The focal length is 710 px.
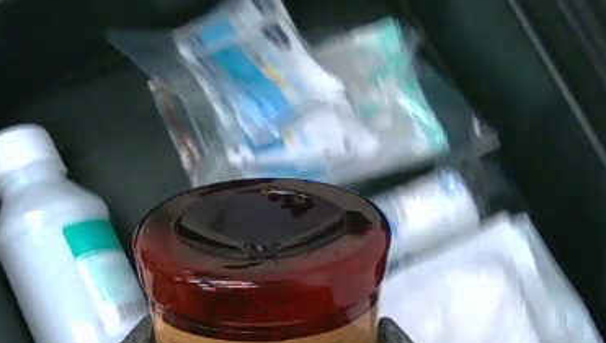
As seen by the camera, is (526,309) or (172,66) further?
(172,66)

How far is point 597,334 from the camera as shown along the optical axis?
0.913ft

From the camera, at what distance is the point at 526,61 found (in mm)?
262

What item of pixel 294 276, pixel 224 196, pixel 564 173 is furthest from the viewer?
pixel 564 173

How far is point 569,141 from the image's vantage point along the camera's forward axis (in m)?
0.257

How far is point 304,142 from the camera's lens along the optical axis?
286 mm

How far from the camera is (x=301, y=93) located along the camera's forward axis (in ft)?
0.970

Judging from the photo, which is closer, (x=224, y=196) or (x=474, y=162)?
(x=224, y=196)

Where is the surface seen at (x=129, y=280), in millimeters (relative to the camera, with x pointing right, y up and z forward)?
(-66, -41, 265)

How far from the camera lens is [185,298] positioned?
10.6 cm

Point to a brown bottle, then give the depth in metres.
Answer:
(263, 252), 0.111 metres

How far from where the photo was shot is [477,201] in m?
0.287

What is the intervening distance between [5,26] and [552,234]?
0.227 meters

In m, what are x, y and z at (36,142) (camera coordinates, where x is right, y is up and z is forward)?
(-0.104, 0.011, 0.275)

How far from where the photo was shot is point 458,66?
0.307 metres

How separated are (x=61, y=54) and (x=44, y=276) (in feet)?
0.318

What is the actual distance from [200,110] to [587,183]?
15.2cm

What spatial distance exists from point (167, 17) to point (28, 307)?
5.28 inches
